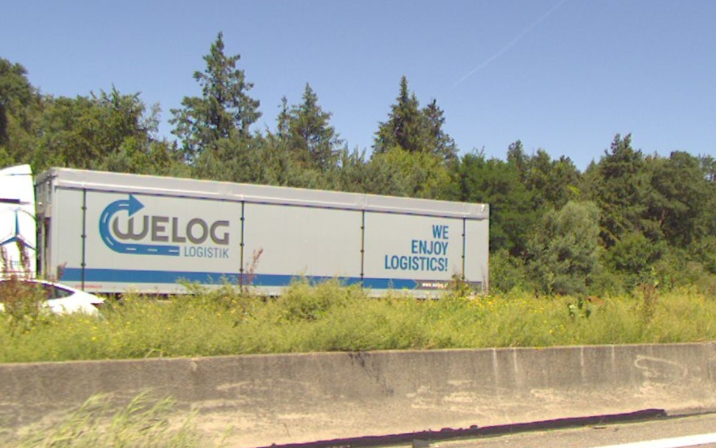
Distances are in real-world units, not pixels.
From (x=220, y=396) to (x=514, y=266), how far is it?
2096 centimetres

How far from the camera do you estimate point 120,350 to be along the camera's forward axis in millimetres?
6290

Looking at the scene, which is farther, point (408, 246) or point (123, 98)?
point (123, 98)

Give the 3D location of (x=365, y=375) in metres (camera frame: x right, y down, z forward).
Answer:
(0.07, 1.38, 7.48)

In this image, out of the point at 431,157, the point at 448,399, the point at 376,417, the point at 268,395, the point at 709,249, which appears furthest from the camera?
the point at 431,157

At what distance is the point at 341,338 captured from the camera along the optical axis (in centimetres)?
745

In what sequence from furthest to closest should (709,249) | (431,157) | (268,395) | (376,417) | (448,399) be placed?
1. (431,157)
2. (709,249)
3. (448,399)
4. (376,417)
5. (268,395)

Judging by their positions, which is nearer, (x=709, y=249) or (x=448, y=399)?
(x=448, y=399)

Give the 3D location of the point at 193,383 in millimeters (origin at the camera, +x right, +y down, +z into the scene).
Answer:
(-1369, 1275, 6520)

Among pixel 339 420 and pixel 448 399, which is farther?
pixel 448 399

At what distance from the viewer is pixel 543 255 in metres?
49.7

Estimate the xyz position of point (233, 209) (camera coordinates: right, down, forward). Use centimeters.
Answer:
(-331, -36, 2108)

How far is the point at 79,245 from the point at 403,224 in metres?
9.65

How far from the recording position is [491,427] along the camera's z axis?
25.8 feet

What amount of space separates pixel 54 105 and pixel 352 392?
6041 centimetres

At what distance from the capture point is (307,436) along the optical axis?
6.73 metres

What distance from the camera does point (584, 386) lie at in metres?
9.04

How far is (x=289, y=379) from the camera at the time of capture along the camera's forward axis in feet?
23.0

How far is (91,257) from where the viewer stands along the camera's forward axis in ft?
62.3

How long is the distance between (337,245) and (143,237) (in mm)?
5703

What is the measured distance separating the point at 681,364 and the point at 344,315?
4.98 meters

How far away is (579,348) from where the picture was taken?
9.16m

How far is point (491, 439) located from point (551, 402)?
6.04 feet
